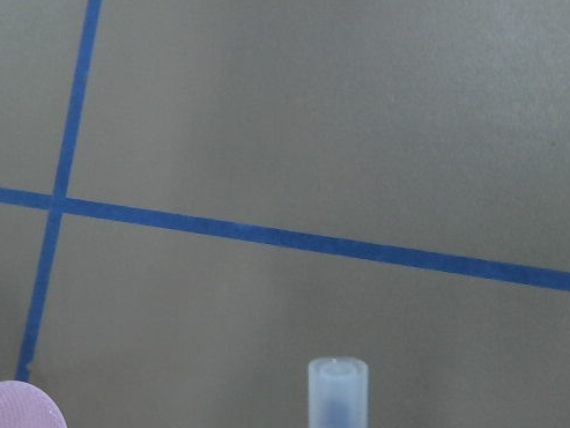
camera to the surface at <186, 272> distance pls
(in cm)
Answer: Approximately 32.6 centimetres.
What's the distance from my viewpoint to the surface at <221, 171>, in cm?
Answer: Approximately 33.0 centimetres.
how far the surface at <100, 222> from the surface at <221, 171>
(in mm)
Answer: Approximately 86 millimetres.
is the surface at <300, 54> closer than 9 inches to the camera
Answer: No.
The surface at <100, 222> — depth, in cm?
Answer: Approximately 34.2 centimetres.
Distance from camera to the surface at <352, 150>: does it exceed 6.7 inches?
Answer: Yes.
